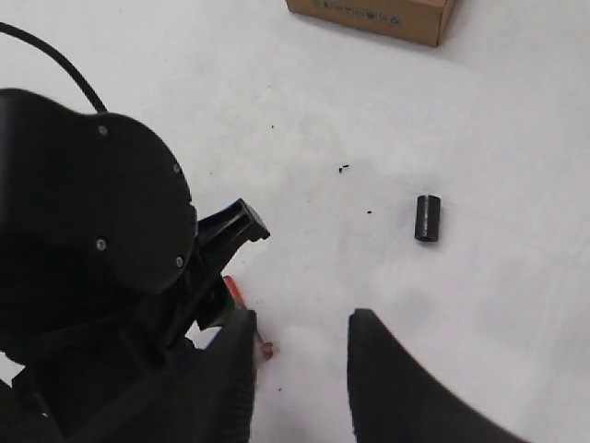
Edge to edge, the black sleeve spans 2 cm.
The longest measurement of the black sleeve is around 4 cm.
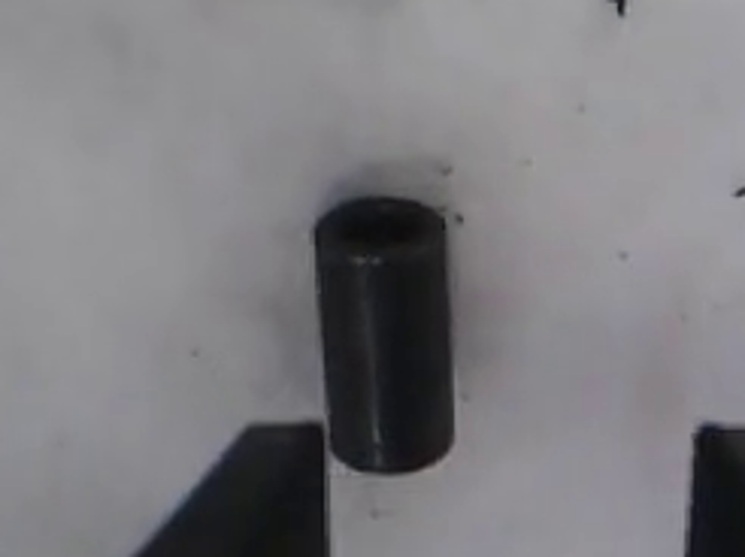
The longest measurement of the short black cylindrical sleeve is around 4 cm.
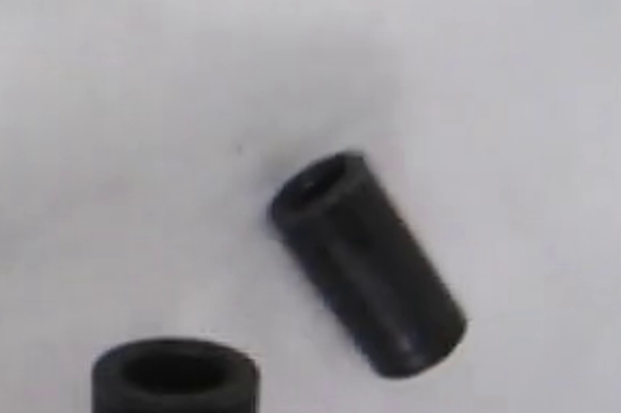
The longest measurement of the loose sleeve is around 4 cm.
